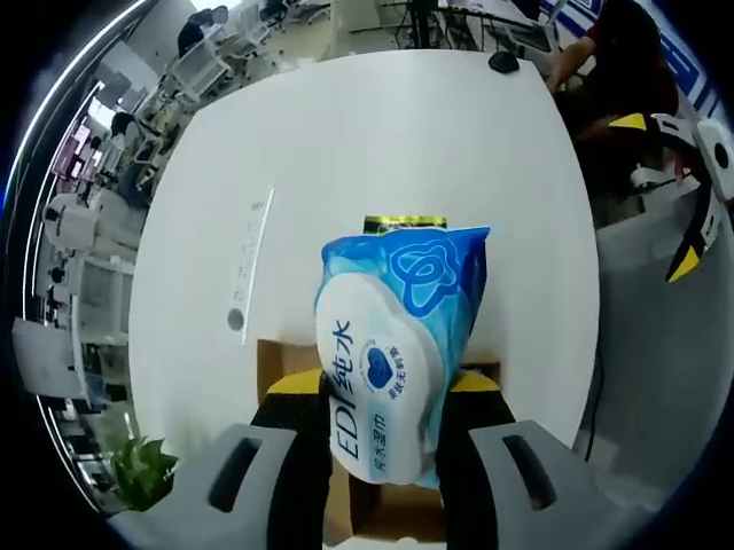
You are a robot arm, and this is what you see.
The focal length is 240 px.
Q1. Please compare the white strip at x=250, y=258 and the open cardboard shoe box at x=273, y=358 and say which is nearer to the camera.
A1. The open cardboard shoe box

Q2. Estimate the extra distance from the camera to point x=248, y=395 compared with the wipes at x=396, y=344.
A2. 0.253 meters

Q3. I want to know how far point x=414, y=440 is from the camera.
A3. 0.070 meters

Q4. is point x=532, y=225 more distant from the lens than point x=257, y=422
True or false?
A4. True

Q5. Please tell me whether point x=333, y=81 or point x=237, y=401 is farther from the camera.
A5. Point x=333, y=81

Q6. Compute the depth of point x=536, y=123 in camera coordinates.
A6. 0.331 meters

Q7. I need the actual distance from point x=237, y=401 to the white strip at x=250, y=258, not the on-screen one.
A7. 0.265 meters

